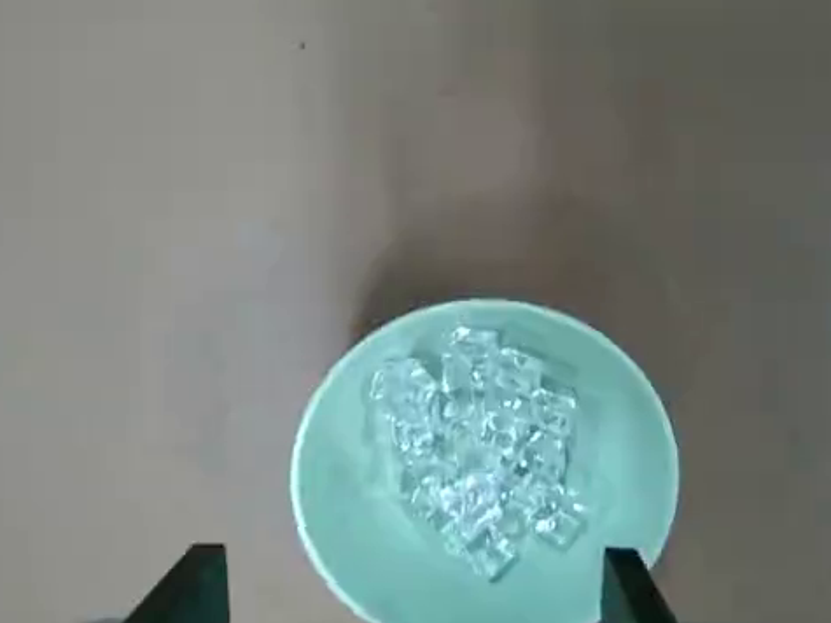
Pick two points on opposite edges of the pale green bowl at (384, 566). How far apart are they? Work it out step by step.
Actual size ≈ 13.7 cm
Edges: (355, 611), (610, 341)
Apparent size = sqrt((610 - 355)^2 + (611 - 341)^2) = 371 px
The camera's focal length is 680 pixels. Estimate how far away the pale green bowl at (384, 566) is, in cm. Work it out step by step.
Distance = focal length * actual size / apparent size = 680 * 13.7 / 371 = 25.1 cm
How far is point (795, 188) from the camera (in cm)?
26.3
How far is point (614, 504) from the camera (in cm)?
25.7
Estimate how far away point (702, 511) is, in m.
0.29
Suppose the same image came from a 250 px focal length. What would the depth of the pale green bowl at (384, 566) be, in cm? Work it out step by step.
Distance = focal length * actual size / apparent size = 250 * 13.7 / 371 = 9.2 cm
